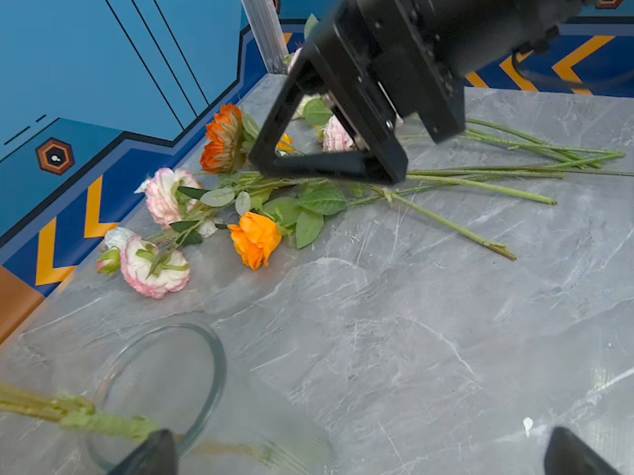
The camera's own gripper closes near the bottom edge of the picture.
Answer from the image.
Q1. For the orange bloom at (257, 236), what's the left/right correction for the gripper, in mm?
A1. 119 millimetres left

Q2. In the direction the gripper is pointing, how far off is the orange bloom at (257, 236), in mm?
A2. About 342 millimetres

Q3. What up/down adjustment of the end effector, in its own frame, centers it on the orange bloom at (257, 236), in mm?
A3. 118 millimetres down

